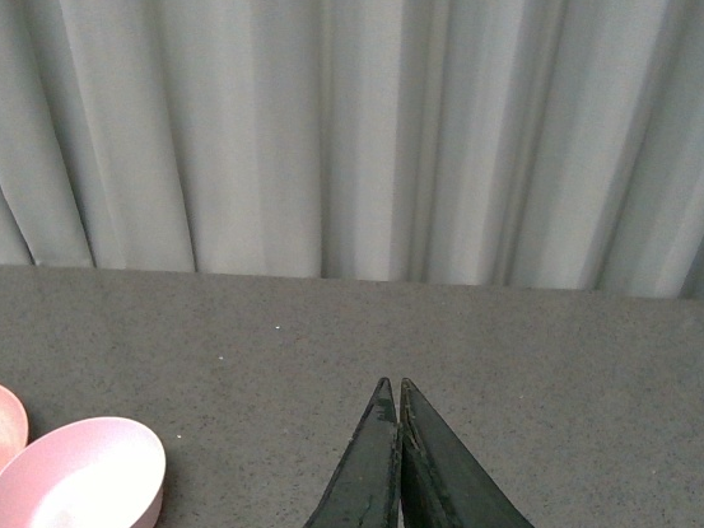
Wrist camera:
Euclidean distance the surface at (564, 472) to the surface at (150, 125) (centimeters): 56
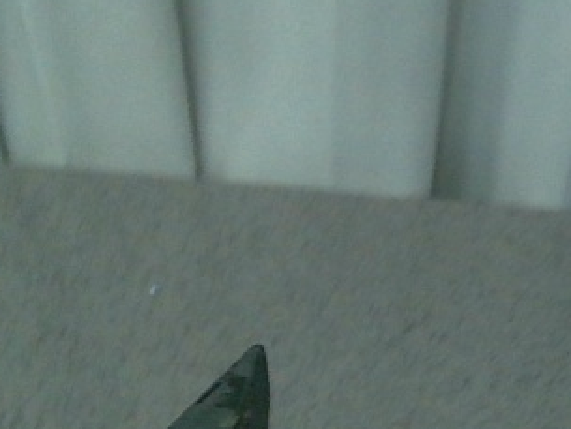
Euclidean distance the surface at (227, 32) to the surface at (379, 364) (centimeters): 24
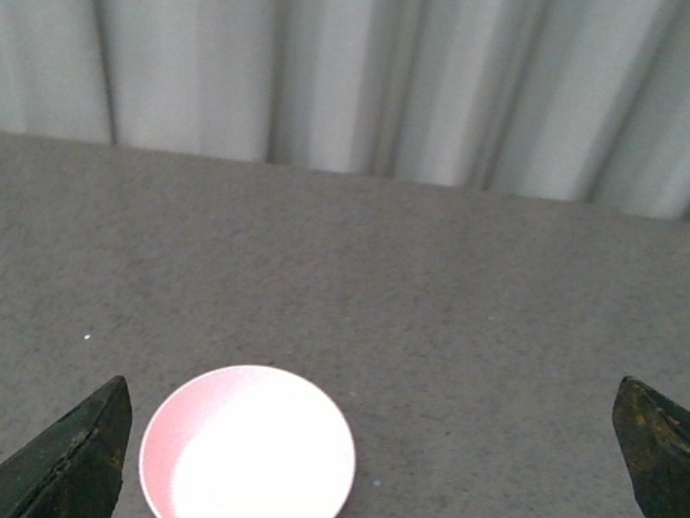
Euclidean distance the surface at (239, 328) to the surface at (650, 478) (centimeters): 39
